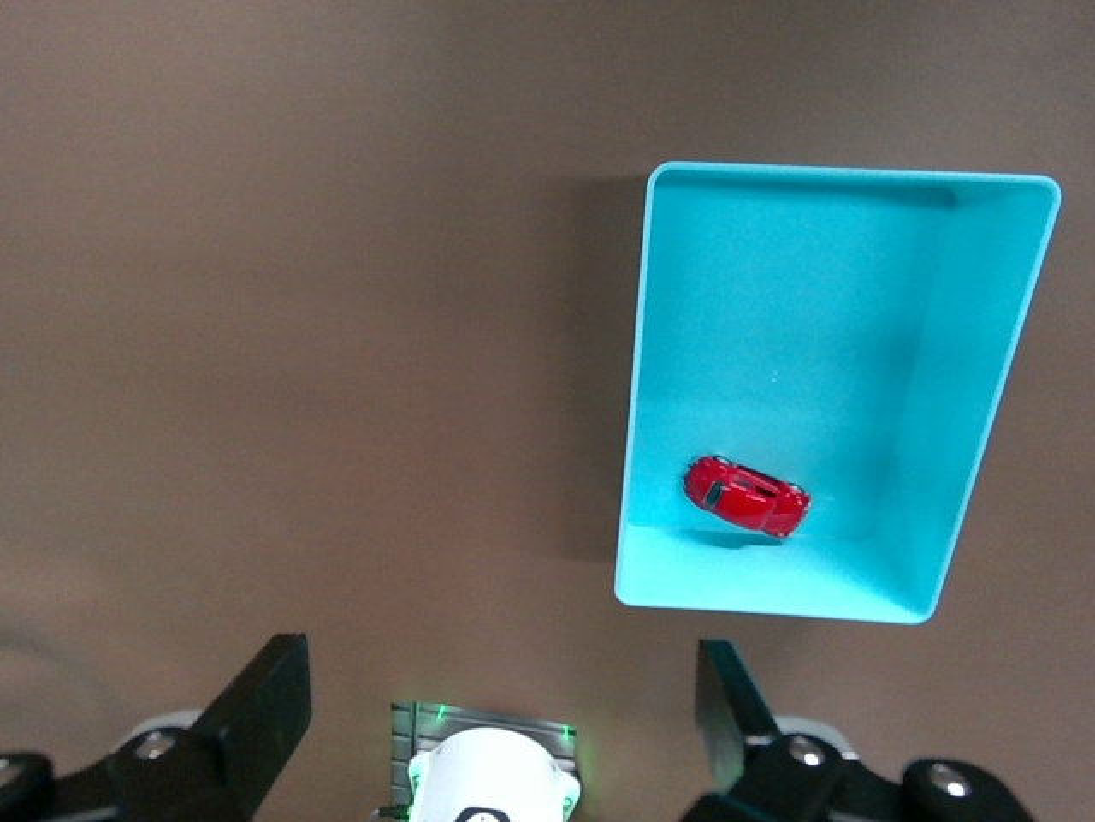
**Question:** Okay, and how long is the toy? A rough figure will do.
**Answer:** 10 cm

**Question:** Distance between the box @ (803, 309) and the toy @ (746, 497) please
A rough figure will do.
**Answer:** 15 cm

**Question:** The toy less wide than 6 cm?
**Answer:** Yes

